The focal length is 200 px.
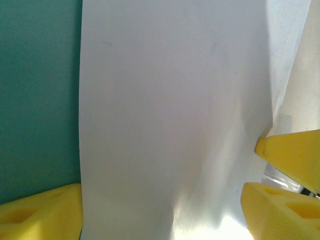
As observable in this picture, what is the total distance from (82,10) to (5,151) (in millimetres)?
61

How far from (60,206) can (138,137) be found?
1.87 inches

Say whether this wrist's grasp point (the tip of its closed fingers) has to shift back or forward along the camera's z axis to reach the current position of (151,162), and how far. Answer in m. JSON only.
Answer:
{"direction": "forward", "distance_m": 0.021}

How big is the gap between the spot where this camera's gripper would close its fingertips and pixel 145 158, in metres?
0.024

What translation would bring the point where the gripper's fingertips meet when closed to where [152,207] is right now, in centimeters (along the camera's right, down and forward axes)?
(-0.6, 2.0, 3.0)

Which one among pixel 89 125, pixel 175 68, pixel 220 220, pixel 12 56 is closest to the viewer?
pixel 12 56

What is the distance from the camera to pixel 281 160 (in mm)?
123

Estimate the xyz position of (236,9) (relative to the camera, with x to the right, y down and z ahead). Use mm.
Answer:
(50, -73, 129)

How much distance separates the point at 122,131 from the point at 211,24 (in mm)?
83

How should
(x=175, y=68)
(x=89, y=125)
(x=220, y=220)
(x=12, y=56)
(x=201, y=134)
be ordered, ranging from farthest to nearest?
(x=220, y=220)
(x=201, y=134)
(x=175, y=68)
(x=89, y=125)
(x=12, y=56)

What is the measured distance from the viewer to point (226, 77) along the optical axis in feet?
0.454

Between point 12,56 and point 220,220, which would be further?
point 220,220

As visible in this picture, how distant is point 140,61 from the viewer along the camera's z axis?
3.77 inches

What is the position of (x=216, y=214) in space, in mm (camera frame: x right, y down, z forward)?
(50, 84, 174)

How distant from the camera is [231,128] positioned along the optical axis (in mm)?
157

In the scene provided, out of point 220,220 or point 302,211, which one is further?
point 220,220

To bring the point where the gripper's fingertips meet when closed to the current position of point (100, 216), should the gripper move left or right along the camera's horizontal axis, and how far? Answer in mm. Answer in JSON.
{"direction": "left", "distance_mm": 33}

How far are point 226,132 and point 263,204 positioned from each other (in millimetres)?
83

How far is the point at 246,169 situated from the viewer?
18.8 cm

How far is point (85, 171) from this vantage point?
3.60 inches

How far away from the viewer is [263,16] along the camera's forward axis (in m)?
0.149

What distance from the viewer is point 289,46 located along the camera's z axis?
0.184 meters

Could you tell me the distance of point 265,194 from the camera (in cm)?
7.5

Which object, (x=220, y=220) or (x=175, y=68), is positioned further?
(x=220, y=220)

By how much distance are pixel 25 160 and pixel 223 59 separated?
0.124 m

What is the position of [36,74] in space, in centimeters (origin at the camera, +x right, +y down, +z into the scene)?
(-4.6, -1.7, 7.2)

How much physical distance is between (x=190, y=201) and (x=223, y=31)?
121 millimetres
